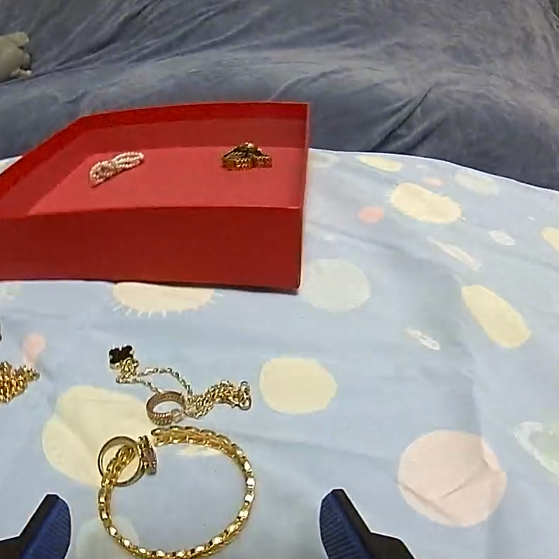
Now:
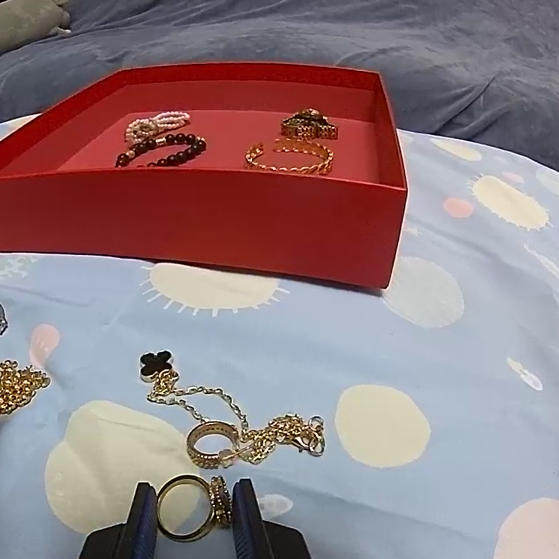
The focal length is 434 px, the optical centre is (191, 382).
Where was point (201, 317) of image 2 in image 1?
[154, 318]
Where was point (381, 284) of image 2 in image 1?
[293, 284]
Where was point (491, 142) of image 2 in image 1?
[423, 150]
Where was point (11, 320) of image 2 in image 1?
[5, 333]
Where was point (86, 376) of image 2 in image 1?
[68, 369]
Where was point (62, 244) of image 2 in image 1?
[42, 271]
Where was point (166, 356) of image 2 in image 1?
[128, 349]
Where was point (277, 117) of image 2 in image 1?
[218, 151]
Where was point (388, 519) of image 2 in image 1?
[303, 449]
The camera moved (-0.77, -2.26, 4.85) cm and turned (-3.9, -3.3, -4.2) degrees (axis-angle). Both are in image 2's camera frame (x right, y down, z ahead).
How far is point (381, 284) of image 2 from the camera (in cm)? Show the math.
Same point in image 1: (293, 284)
Lens distortion: too large to triangulate
Estimated depth ~ 16.8 cm
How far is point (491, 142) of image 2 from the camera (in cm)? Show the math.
Same point in image 1: (423, 150)
Lens distortion: too large to triangulate
Estimated depth ~ 54.3 cm
